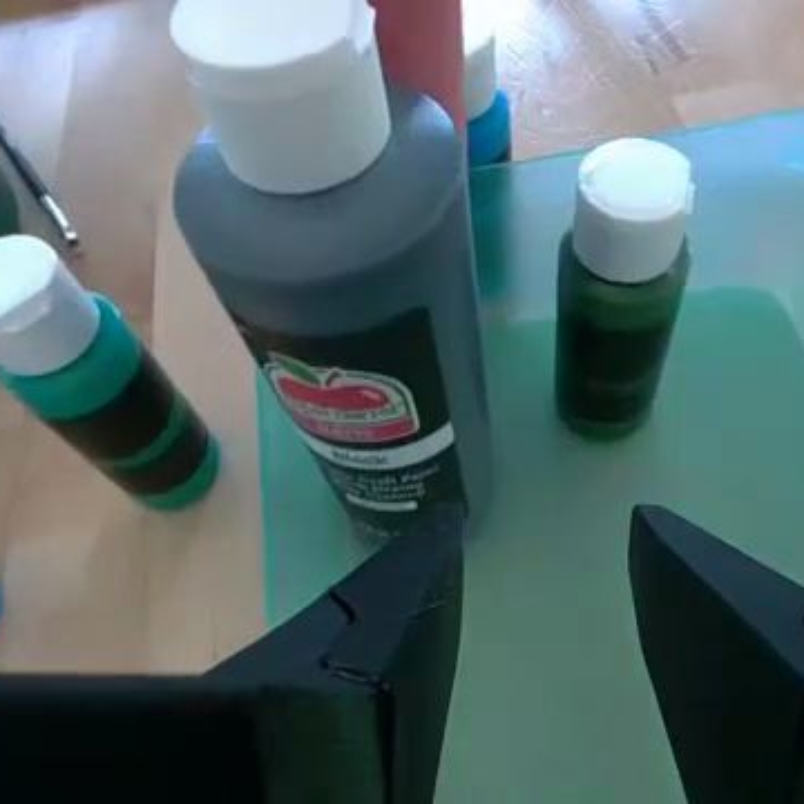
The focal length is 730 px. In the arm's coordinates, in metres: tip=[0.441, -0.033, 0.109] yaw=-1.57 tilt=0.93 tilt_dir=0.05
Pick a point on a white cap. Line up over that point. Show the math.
White cap: at (284, 65)
Going straight down, the gripper lands at: (542, 696)
Error right in the picture ~ -0.031 m
Error up in the picture ~ 0.042 m
Picture right, in the arm's axes = (cos(yaw), sin(yaw)) = (cos(-1.57), sin(-1.57)) = (0.001, -1.000)
Picture up, in the arm's axes = (-sin(yaw), cos(yaw)) = (1.000, 0.001)
Move = error right * picture right + error up * picture up = -0.031 * (0.001, -1.000) + 0.042 * (1.000, 0.001) = (0.042, 0.031) m
New position = tip + move = (0.441, -0.033) + (0.042, 0.031) = (0.483, -0.002) m
Distance to move = sqrt(0.042**2 + 0.031**2) = 0.052 m
Lined up before moving (within 0.02 m)? 0.052 >= 0.02, so no
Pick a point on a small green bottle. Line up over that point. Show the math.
Small green bottle: at (621, 278)
Going straight down, the gripper lands at: (542, 696)
Error right in the picture ~ 0.022 m
Error up in the picture ~ 0.080 m
Picture right, in the arm's axes = (cos(yaw), sin(yaw)) = (cos(-1.57), sin(-1.57)) = (0.001, -1.000)
Picture up, in the arm's axes = (-sin(yaw), cos(yaw)) = (1.000, 0.001)
Move = error right * picture right + error up * picture up = 0.022 * (0.001, -1.000) + 0.080 * (1.000, 0.001) = (0.080, -0.022) m
New position = tip + move = (0.441, -0.033) + (0.080, -0.022) = (0.521, -0.055) m
Distance to move = sqrt(0.080**2 + (-0.022)**2) = 0.083 m
Lined up before moving (within 0.02 m)? 0.083 >= 0.02, so no
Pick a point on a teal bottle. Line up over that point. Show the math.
Teal bottle: at (77, 367)
Going straight down, the gripper lands at: (542, 696)
Error right in the picture ~ -0.112 m
Error up in the picture ~ 0.062 m
Picture right, in the arm's axes = (cos(yaw), sin(yaw)) = (cos(-1.57), sin(-1.57)) = (0.001, -1.000)
Picture up, in the arm's axes = (-sin(yaw), cos(yaw)) = (1.000, 0.001)
Move = error right * picture right + error up * picture up = -0.112 * (0.001, -1.000) + 0.062 * (1.000, 0.001) = (0.062, 0.112) m
New position = tip + move = (0.441, -0.033) + (0.062, 0.112) = (0.503, 0.079) m
Distance to move = sqrt(0.062**2 + 0.112**2) = 0.128 m
Lined up before moving (within 0.02 m)? 0.128 >= 0.02, so no
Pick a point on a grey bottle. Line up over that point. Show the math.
Grey bottle: at (320, 186)
Going straight down, the gripper lands at: (542, 696)
Error right in the picture ~ -0.032 m
Error up in the picture ~ 0.043 m
Picture right, in the arm's axes = (cos(yaw), sin(yaw)) = (cos(-1.57), sin(-1.57)) = (0.001, -1.000)
Picture up, in the arm's axes = (-sin(yaw), cos(yaw)) = (1.000, 0.001)
Move = error right * picture right + error up * picture up = -0.032 * (0.001, -1.000) + 0.043 * (1.000, 0.001) = (0.043, 0.032) m
New position = tip + move = (0.441, -0.033) + (0.043, 0.032) = (0.484, -0.001) m
Distance to move = sqrt(0.043**2 + 0.032**2) = 0.054 m
Lined up before moving (within 0.02 m)? 0.054 >= 0.02, so no
